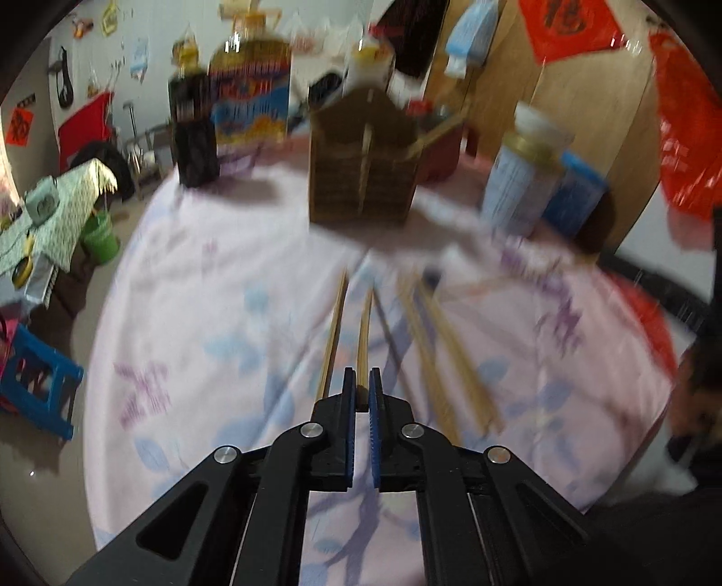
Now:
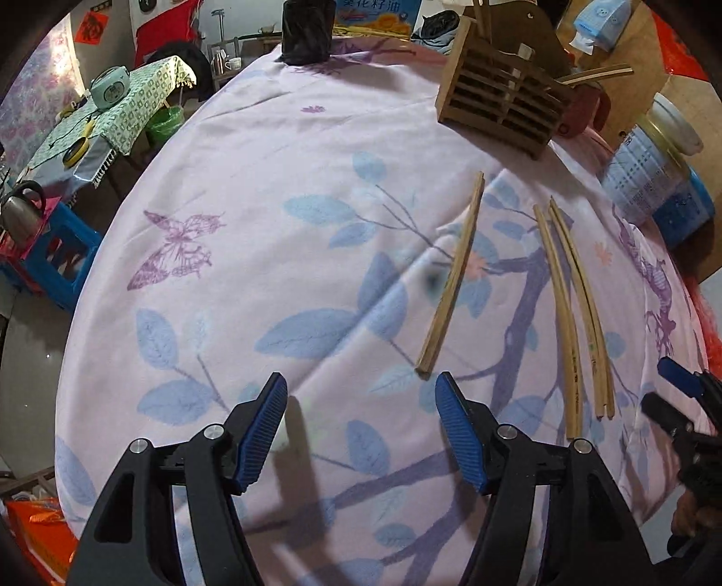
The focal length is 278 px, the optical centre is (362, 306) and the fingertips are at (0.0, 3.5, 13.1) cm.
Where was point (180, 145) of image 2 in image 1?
[121, 304]
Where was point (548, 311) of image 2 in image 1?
[412, 371]
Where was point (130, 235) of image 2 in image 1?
[110, 386]
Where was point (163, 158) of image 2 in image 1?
[112, 317]
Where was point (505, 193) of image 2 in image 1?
[369, 277]
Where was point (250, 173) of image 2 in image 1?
[177, 325]
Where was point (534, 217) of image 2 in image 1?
[398, 289]
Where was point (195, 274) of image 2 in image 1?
[162, 409]
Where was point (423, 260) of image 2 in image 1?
[301, 367]
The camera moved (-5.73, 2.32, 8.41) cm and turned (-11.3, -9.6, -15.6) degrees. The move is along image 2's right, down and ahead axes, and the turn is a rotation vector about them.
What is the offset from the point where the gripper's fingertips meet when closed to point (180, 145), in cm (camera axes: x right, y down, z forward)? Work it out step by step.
In image 1: (121, 304)
Lens distortion: too large to triangulate
Depth by eye ≈ 18.0 cm
Right of the camera ≈ -16.5 cm
Down from the camera ≈ -14.6 cm
Offset = (right, down, depth) - fingertips = (-16.5, -14.6, 18.0) - (0.0, 3.5, 13.1) = (-16.5, -18.1, 4.9) cm
Between the fingers? no
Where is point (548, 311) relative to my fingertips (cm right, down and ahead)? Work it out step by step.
In image 1: (412, 371)
Lens distortion: too large to triangulate
Depth by eye ≈ 17.2 cm
Right of the camera ≈ 13.7 cm
Down from the camera ≈ 0.4 cm
Offset = (right, down, depth) - fingertips = (13.7, 0.4, 17.2) - (0.0, 3.5, 13.1) = (13.7, -3.1, 4.1) cm
Between the fingers? no
